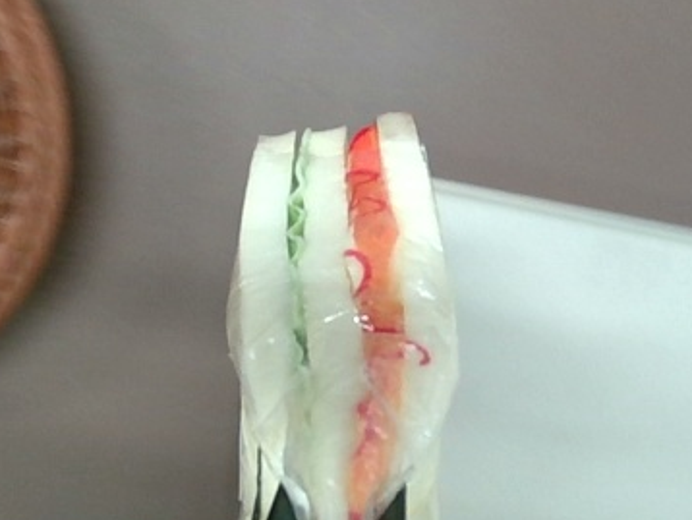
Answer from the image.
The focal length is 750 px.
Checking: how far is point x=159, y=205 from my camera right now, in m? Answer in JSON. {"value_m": 0.448}
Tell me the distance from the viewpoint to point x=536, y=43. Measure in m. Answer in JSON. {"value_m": 0.436}
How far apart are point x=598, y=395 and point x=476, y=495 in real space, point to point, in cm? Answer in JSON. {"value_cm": 10.2}
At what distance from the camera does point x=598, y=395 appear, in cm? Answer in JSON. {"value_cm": 46.6}
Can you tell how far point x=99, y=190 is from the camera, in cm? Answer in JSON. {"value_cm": 44.6}
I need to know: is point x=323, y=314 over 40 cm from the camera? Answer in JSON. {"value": false}
